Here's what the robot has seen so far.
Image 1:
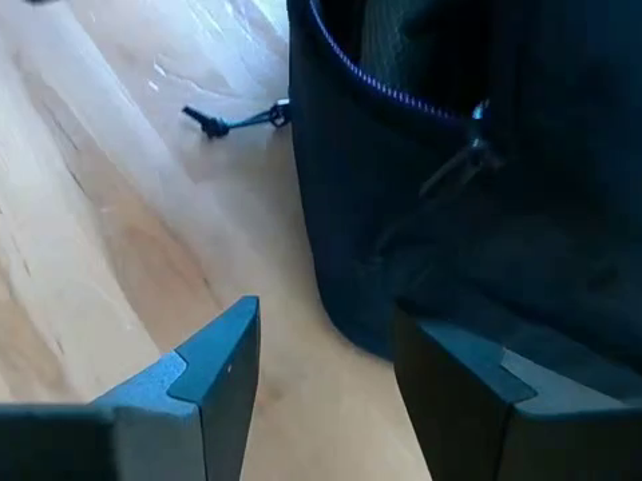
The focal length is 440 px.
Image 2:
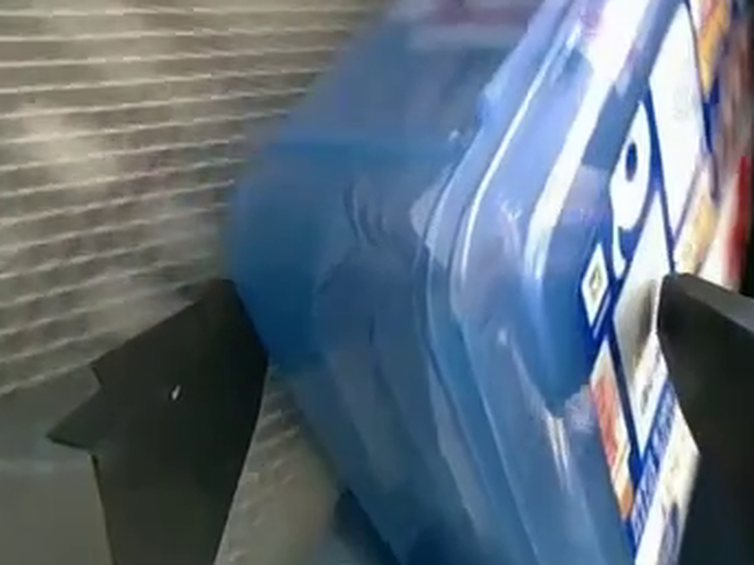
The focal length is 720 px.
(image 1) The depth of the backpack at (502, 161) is 91 mm.
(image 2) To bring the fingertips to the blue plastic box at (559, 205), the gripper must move 10 mm right, 21 mm up and 10 mm back.
